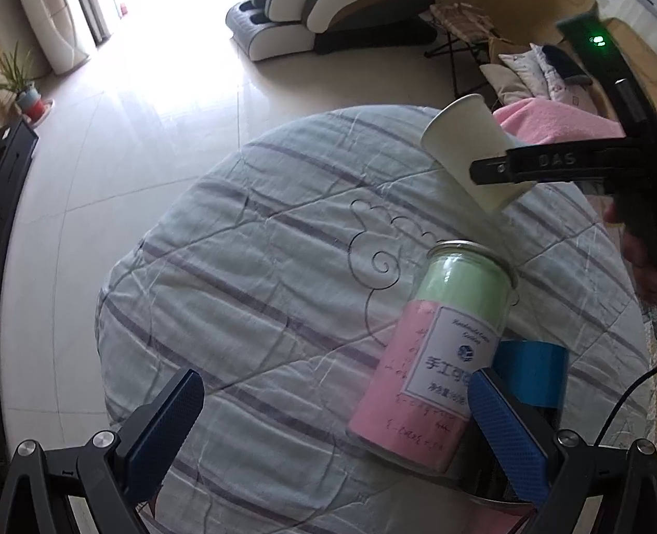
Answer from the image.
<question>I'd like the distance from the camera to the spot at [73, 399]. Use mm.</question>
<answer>757</answer>
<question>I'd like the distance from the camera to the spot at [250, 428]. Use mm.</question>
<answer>188</answer>
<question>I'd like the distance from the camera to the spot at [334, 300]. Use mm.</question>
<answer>224</answer>
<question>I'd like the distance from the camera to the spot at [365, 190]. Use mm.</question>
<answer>259</answer>
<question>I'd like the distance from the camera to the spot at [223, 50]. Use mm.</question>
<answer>1401</answer>
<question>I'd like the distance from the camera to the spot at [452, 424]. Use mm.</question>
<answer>144</answer>
